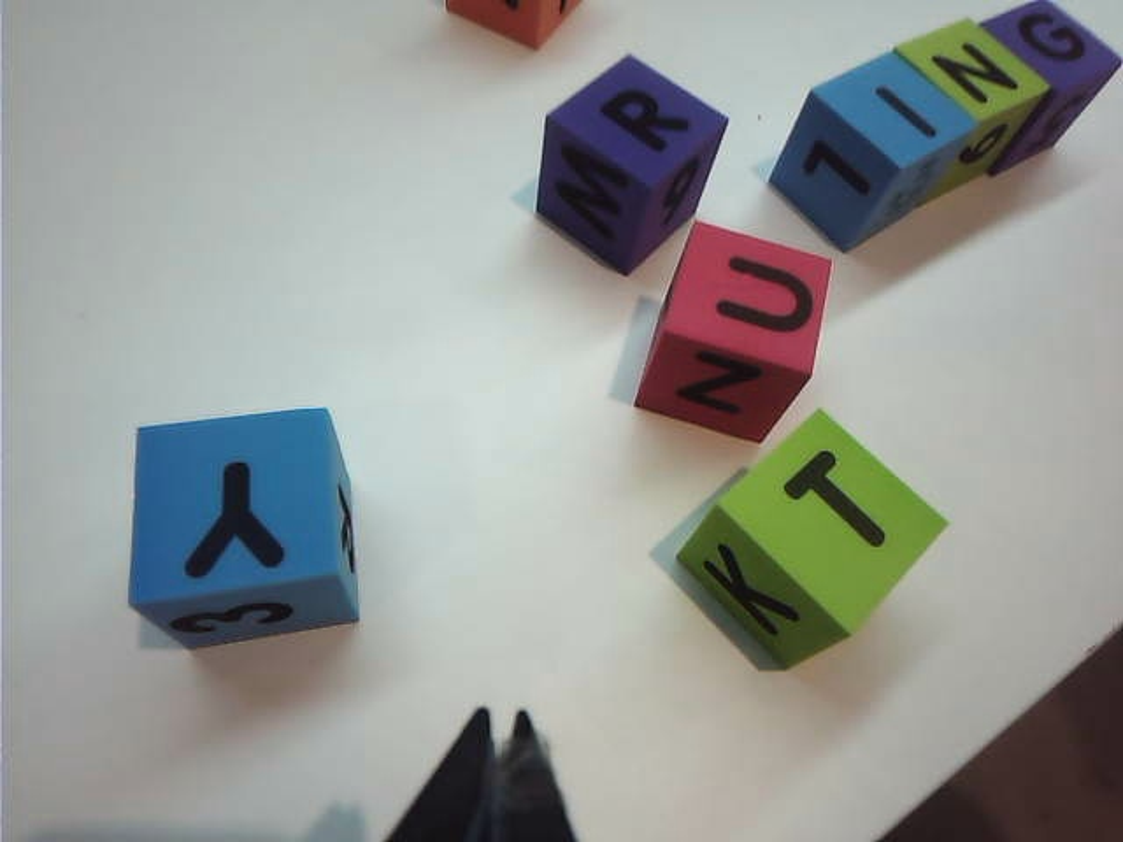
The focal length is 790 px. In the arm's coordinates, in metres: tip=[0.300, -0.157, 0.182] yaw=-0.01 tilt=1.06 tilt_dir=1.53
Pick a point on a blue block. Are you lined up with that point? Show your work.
Blue block: at (243, 539)
Where the gripper would land, going straight down: below the image
Offset right in the image ≈ -0.072 m
Offset up in the image ≈ 0.064 m
Image right, in the arm's axes = (cos(yaw), sin(yaw)) = (cos(-0.01), sin(-0.01)) = (1.000, -0.010)
Image up, in the arm's axes = (-sin(yaw), cos(yaw)) = (0.010, 1.000)
Move = offset right · image right + offset up · image up = -0.072 · (1.000, -0.010) + 0.064 · (0.010, 1.000) = (-0.071, 0.065) m
New position = tip + move = (0.300, -0.157) + (-0.071, 0.065) = (0.229, -0.092) m
Distance to move = √((-0.071)² + 0.065²) = 0.096 m
Lined up (within 0.02 m)? 0.096 ≥ 0.02, so no
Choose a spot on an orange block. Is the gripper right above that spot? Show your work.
Orange block: at (536, 27)
Where the gripper would land, going straight down: below the image
Offset right in the image ≈ -0.008 m
Offset up in the image ≈ 0.337 m
Image right, in the arm's axes = (cos(yaw), sin(yaw)) = (cos(-0.01), sin(-0.01)) = (1.000, -0.010)
Image up, in the arm's axes = (-sin(yaw), cos(yaw)) = (0.010, 1.000)
Move = offset right · image right + offset up · image up = -0.008 · (1.000, -0.010) + 0.337 · (0.010, 1.000) = (-0.005, 0.337) m
New position = tip + move = (0.300, -0.157) + (-0.005, 0.337) = (0.295, 0.180) m
Distance to move = √((-0.005)² + 0.337²) = 0.337 m
Lined up (within 0.02 m)? 0.337 ≥ 0.02, so no
